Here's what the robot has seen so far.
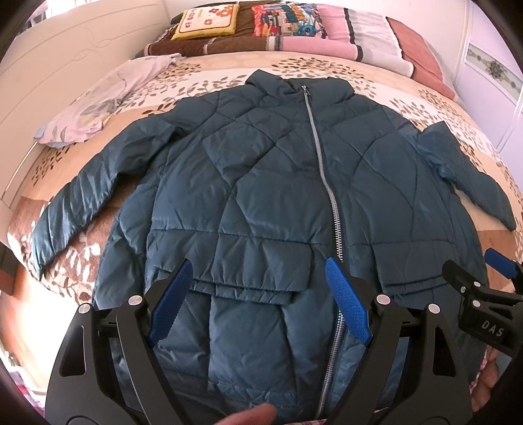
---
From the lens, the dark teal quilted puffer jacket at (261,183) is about 21.0 centimetres away.
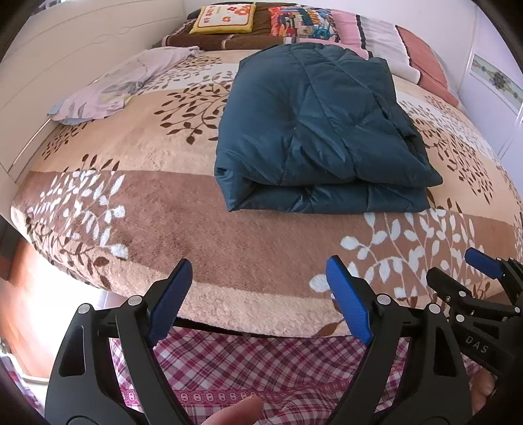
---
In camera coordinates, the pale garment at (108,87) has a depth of 39.0 centimetres.
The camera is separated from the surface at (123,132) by 32.7 centimetres.
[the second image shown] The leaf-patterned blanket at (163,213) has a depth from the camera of 22.5 centimetres.
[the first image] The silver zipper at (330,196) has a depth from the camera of 21.1 centimetres.
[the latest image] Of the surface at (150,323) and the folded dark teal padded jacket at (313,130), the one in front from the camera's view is the surface at (150,323).
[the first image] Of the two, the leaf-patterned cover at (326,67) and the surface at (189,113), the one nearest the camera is the surface at (189,113).
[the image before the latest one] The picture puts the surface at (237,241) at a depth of 17.6 centimetres.
